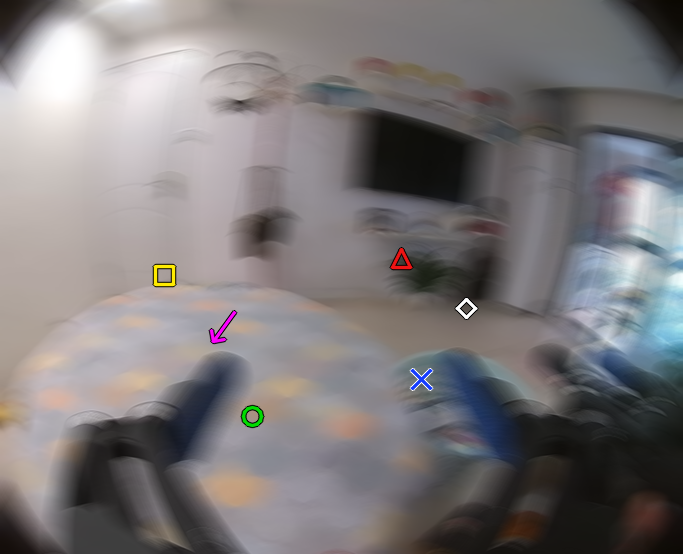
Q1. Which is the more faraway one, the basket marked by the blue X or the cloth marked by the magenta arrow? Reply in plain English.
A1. the basket

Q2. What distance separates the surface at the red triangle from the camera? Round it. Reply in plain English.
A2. Its depth is about 7 feet.

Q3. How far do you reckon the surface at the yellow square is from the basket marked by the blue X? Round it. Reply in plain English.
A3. Straight line: 7 feet.

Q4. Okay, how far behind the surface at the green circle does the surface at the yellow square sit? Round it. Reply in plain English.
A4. 5 feet.

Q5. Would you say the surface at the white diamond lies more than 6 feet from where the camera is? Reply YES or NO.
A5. YES

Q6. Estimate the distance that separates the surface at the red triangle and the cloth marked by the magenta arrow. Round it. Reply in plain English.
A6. About 6 feet apart.

